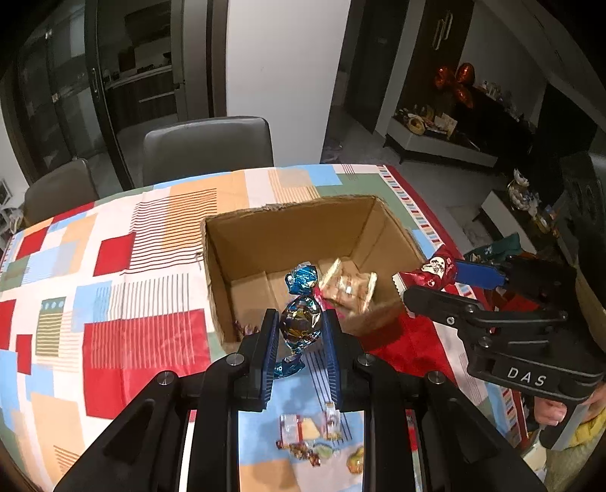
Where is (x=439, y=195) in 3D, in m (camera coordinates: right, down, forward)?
(1.329, -0.594, 1.892)

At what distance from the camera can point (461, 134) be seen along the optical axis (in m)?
2.090

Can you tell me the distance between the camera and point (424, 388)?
2.47 inches

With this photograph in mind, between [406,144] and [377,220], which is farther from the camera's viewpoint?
[406,144]

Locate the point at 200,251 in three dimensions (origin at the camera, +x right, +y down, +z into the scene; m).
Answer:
(-0.182, -0.012, 0.397)

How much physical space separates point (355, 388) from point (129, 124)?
11.931ft

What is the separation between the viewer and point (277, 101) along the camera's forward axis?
3.488 feet

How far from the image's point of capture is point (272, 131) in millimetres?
1218

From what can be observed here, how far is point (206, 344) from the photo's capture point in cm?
30.5

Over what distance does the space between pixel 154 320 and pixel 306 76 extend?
1.284m

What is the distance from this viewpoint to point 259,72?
89.5cm

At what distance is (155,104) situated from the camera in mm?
2094

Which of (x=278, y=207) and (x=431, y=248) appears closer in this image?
(x=278, y=207)

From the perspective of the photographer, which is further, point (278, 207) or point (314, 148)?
point (314, 148)

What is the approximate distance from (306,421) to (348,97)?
362.7cm

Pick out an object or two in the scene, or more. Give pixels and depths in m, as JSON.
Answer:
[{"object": "small sweet", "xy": [242, 327], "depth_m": 0.318}, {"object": "blue foil candy", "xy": [301, 322], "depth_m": 0.112}, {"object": "cardboard box", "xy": [235, 273], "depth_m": 0.344}, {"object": "table", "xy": [114, 341], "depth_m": 0.274}]

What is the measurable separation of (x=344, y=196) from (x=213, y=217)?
0.530 feet

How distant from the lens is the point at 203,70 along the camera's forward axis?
86.0 cm
